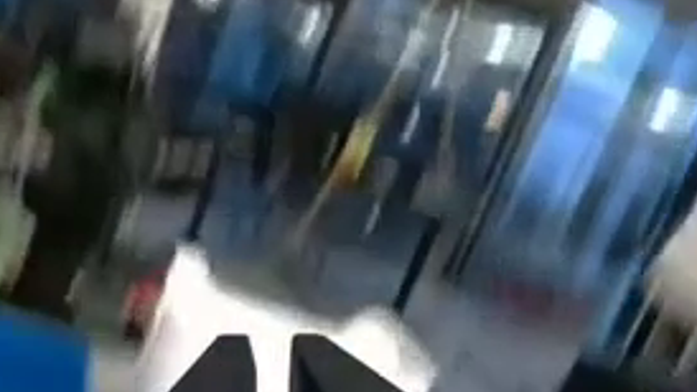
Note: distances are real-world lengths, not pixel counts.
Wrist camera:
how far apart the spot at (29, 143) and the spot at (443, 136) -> 13.1 feet
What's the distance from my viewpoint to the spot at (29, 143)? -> 1.9 feet
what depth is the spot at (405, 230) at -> 14.9 feet
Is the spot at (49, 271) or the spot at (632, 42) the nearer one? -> the spot at (49, 271)
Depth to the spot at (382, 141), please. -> 14.5 feet
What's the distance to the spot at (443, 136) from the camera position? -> 14.8 feet
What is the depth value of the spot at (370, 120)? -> 14.4 feet
